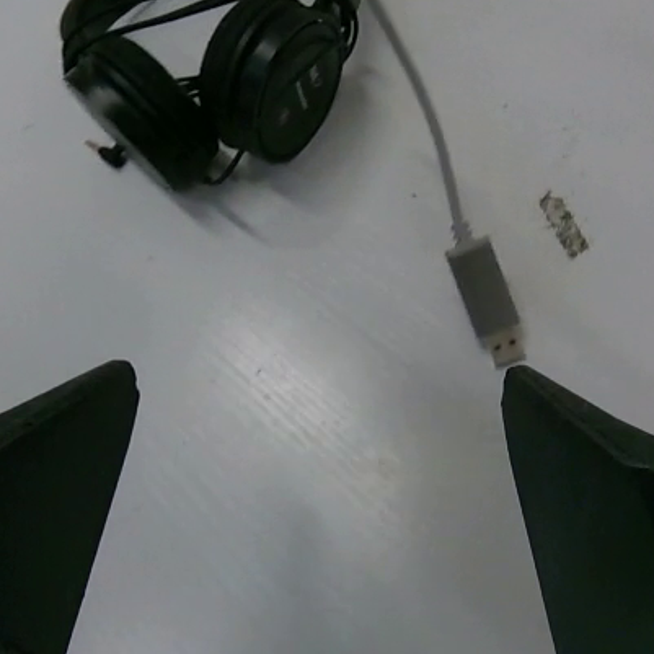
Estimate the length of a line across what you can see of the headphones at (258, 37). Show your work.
True span ≈ 12.5 cm
Endpoints: (78, 98), (357, 5)
Span in pixels = √((357 - 78)² + (98 - 5)²) = 294 px
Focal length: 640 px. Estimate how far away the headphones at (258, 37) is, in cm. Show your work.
Depth = focal length · true span / span in pixels = 640 · 12.5 / 294 = 27.2 cm
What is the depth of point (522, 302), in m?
0.25
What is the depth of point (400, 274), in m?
0.27
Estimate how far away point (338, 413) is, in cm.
24.8
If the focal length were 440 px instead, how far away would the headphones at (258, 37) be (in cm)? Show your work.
Depth = focal length · true span / span in pixels = 440 · 12.5 / 294 = 18.7 cm
